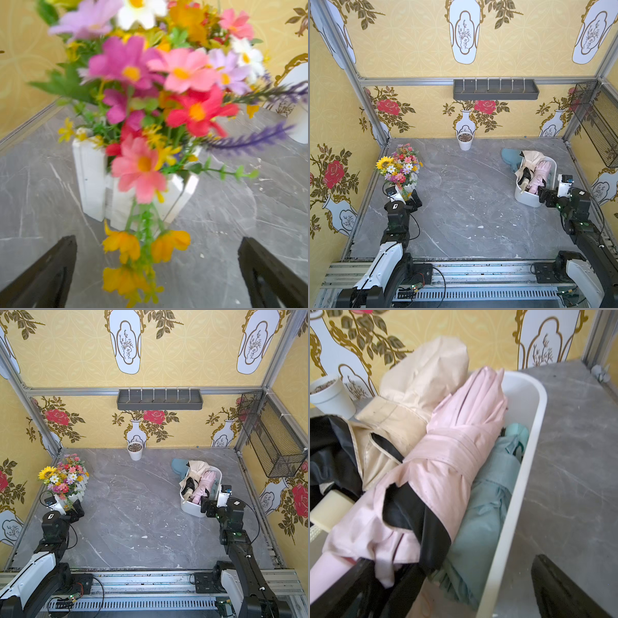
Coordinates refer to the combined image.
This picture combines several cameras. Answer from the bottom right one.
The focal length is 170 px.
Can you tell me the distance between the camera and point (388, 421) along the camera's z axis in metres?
0.142

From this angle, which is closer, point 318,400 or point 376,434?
point 376,434

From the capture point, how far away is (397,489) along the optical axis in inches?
3.57

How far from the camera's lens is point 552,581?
81mm

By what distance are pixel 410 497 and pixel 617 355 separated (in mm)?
506

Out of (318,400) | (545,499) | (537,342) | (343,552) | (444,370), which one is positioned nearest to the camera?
(343,552)

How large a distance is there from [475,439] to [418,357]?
99 mm

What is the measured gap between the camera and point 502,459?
155 millimetres

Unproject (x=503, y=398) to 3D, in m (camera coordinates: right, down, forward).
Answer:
(0.032, -0.051, 0.149)

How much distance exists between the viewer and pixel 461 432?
0.124 m

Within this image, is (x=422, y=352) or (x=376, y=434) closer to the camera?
(x=376, y=434)

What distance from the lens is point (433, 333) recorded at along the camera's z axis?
1.385 ft

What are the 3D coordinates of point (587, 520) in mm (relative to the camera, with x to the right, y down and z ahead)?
(151, 65, 225)

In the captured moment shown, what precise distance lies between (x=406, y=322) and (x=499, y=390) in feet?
1.324

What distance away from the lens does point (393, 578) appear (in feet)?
0.272

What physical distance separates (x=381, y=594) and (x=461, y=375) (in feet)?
0.518

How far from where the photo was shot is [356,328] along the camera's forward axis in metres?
0.409
